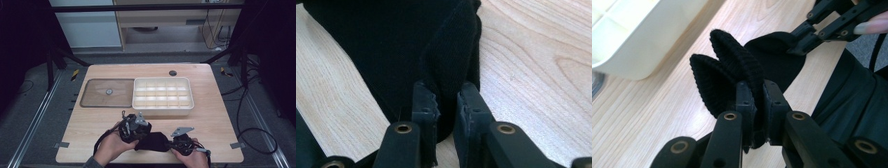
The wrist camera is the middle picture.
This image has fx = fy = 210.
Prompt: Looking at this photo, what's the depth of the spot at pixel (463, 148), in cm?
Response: 7.5 centimeters

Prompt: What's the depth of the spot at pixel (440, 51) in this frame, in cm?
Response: 8.0 centimeters

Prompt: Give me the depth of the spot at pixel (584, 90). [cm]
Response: 11.7 centimeters

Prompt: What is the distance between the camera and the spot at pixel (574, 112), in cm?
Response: 11.4 centimeters

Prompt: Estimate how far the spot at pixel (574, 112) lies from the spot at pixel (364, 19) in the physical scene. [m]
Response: 0.142 meters

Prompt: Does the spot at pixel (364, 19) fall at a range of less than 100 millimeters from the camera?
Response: no

